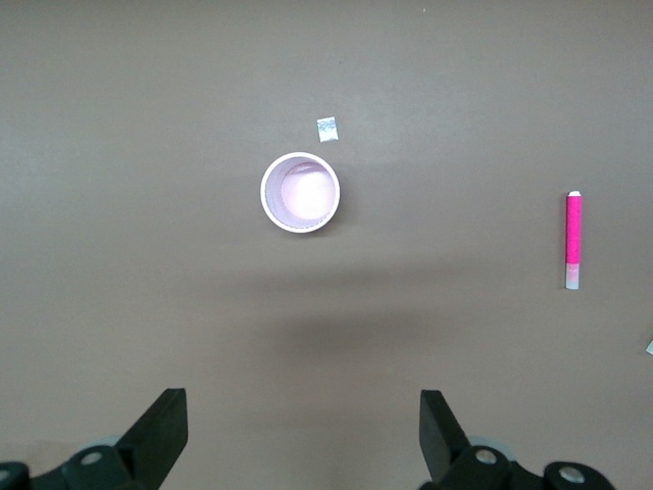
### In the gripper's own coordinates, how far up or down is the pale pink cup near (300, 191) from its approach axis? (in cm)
10.7cm up

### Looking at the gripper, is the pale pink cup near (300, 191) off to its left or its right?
left

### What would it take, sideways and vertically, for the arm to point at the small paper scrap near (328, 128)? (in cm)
0.7cm right, 19.1cm up

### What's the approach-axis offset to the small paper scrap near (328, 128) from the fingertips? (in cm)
37.9cm

